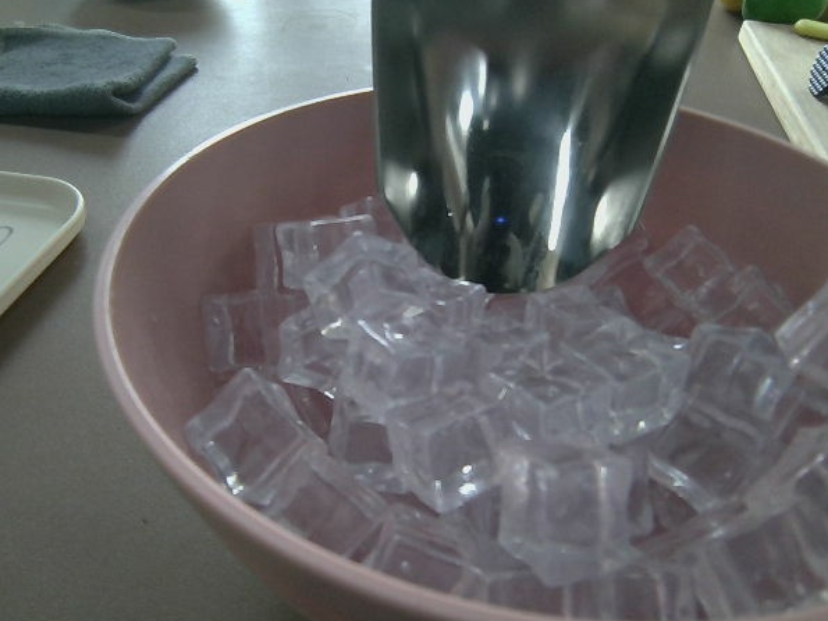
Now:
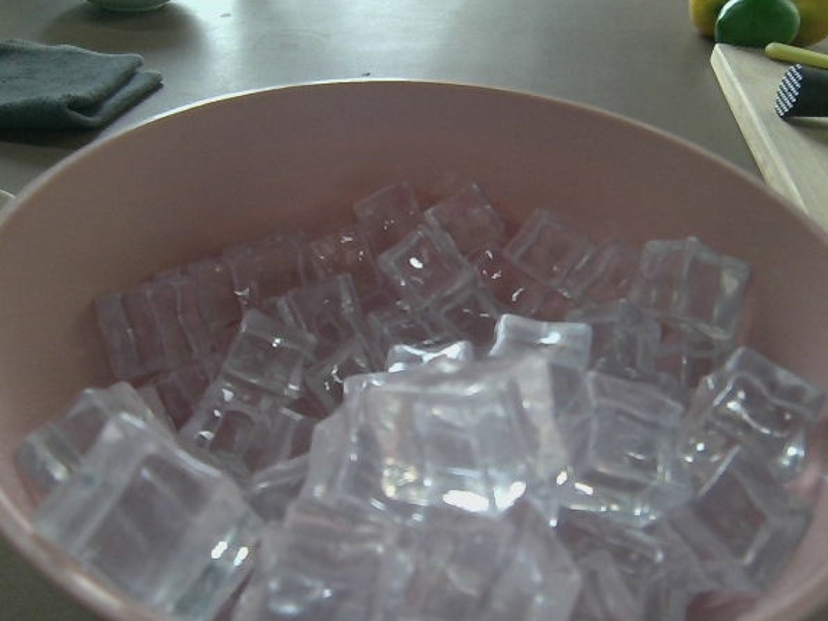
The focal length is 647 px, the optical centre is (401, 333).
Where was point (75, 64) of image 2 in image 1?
[110, 49]
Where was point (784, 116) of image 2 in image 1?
[818, 95]
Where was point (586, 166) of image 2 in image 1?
hidden
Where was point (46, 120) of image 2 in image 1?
[90, 107]
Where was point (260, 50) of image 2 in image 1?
[290, 32]
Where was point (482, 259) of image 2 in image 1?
moved
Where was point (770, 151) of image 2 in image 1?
[806, 130]
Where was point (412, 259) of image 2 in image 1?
moved
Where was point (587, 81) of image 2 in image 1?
hidden
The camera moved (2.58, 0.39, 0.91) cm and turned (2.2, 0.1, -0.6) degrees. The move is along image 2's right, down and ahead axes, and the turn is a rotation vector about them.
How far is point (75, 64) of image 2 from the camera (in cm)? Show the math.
Match in image 1: (110, 49)
Lens distortion: small
With the camera's turn undone = (110, 49) rotated by (-2.2, -0.1, 0.6) degrees = (116, 75)
Parallax in x = 116 - 75 = 41 px
Pixels from centre = 116 - 401 = -285 px
Depth = (focal length * move right - pixels from centre * move ahead) / parallax = (647 * 2.58 - (-285) * 0.91) / 41 = (1669.26 - (-259.35)) / 41 = 1928.61 / 41 = 47.0 cm
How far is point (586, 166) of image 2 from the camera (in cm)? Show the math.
Match in image 1: hidden, so can't triangulate
Depth ≈ 22.1 cm
